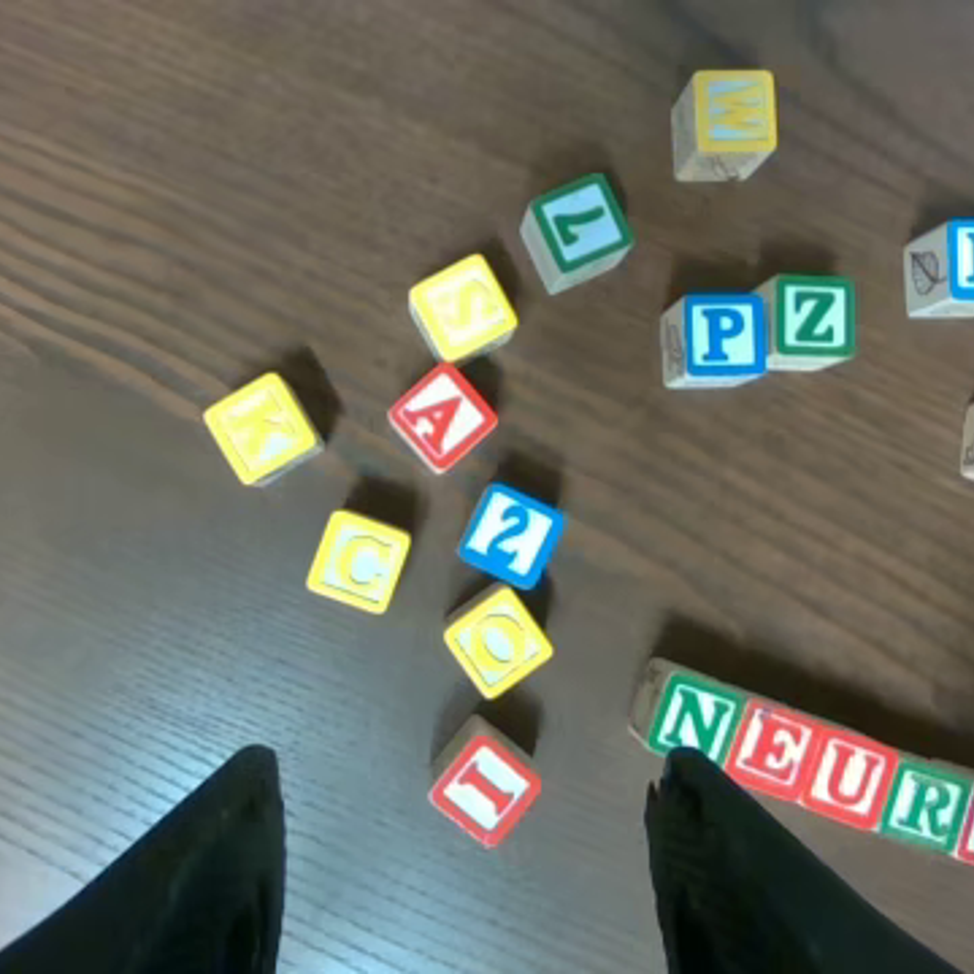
**Question:** Can you estimate how wide the yellow cube located at column 361, row 555 actually is in inches? Roughly is fine. Format: JSON
**Answer:** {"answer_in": 1}

**Question:** Would you say the yellow block located at column 258, row 423 is wider than 2.7 inches? Format: JSON
**Answer:** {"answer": false}

